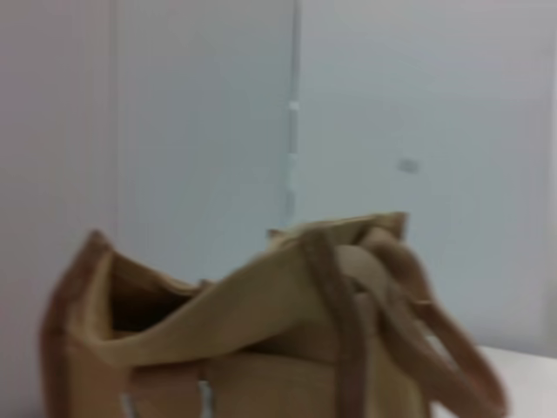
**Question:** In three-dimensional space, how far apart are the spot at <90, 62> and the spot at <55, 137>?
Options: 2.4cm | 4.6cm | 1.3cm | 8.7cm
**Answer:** 8.7cm

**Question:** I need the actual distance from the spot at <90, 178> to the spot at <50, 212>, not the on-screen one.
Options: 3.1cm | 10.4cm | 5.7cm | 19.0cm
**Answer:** 5.7cm

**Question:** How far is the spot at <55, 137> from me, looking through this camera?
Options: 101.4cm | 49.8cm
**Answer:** 49.8cm

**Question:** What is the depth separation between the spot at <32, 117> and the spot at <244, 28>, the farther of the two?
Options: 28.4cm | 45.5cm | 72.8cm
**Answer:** 28.4cm

